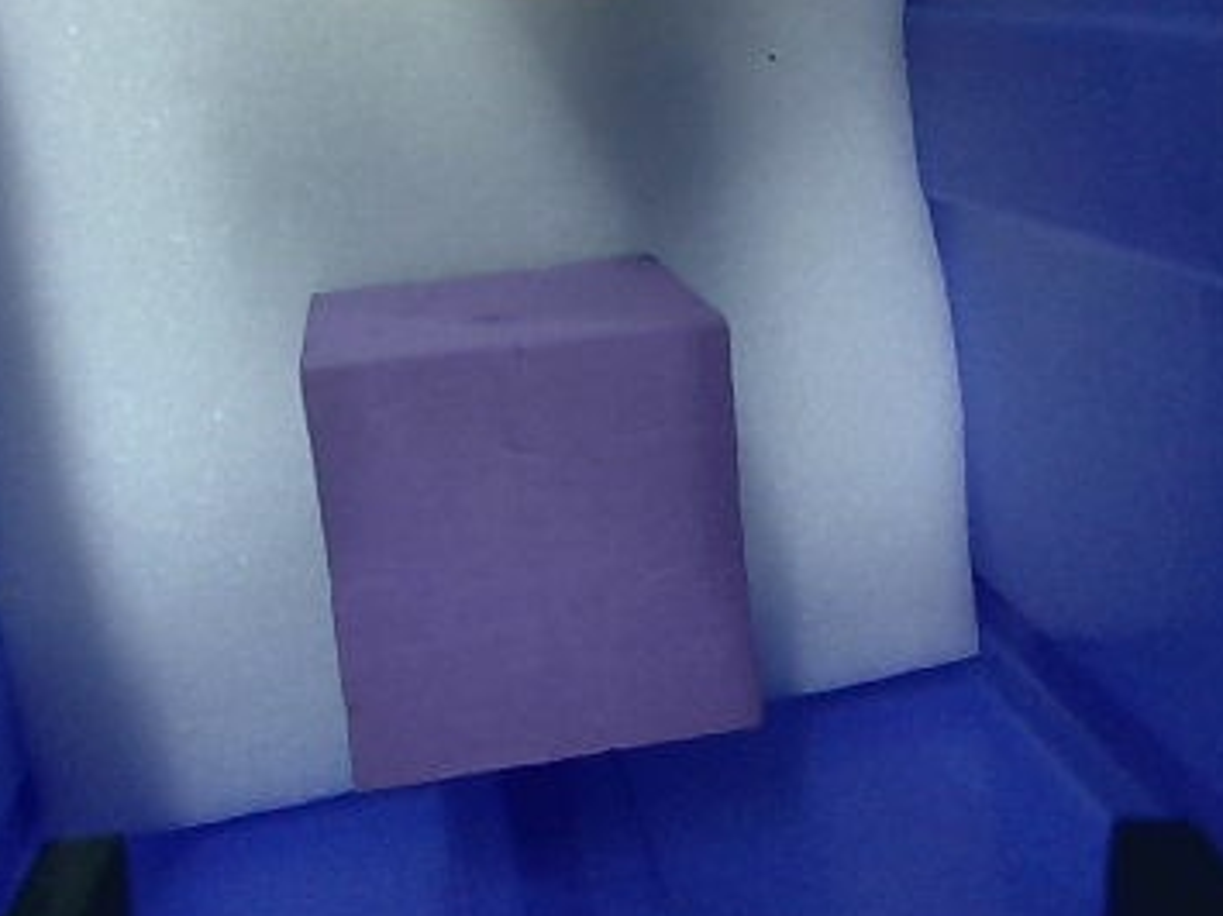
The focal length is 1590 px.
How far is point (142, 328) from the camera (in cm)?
26.9
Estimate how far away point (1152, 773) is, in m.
0.233
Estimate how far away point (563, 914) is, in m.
0.250
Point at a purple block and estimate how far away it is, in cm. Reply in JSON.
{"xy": [521, 432], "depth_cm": 21.4}
